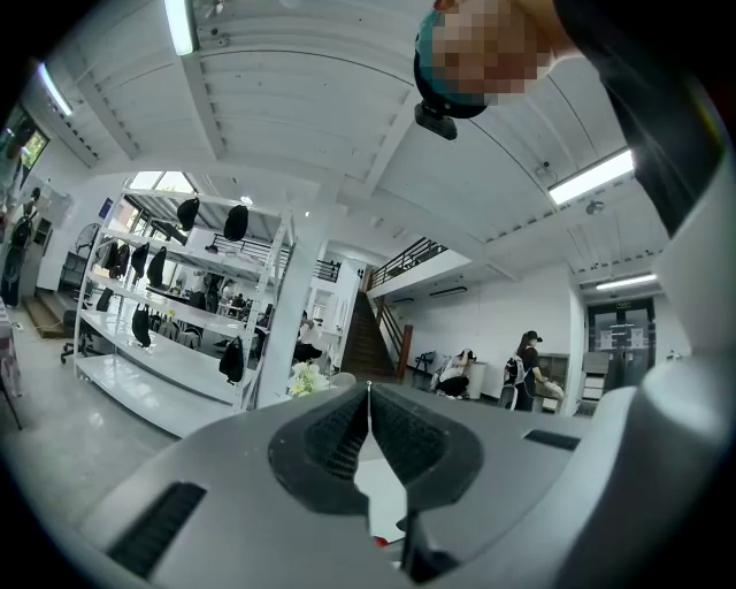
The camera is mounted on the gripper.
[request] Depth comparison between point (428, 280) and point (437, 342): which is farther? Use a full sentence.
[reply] Of point (428, 280) and point (437, 342), the more remote from the camera is point (437, 342).
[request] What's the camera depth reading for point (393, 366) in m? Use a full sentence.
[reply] The camera sees point (393, 366) at a depth of 4.00 meters.
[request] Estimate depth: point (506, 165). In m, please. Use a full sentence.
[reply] From where the picture was taken, point (506, 165) is about 1.16 meters away.
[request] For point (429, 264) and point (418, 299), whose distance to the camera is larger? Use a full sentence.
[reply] Of point (429, 264) and point (418, 299), the more distant from the viewpoint is point (418, 299).
